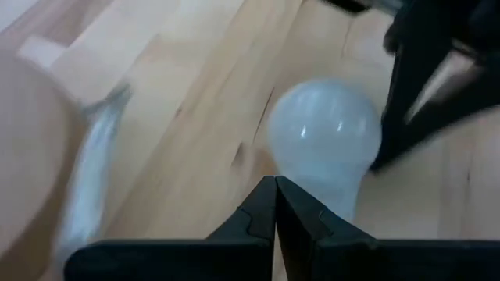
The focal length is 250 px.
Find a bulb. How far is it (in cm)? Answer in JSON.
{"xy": [323, 126], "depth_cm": 13.1}
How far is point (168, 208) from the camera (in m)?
0.142
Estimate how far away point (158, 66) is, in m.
0.180
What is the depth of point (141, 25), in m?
0.193
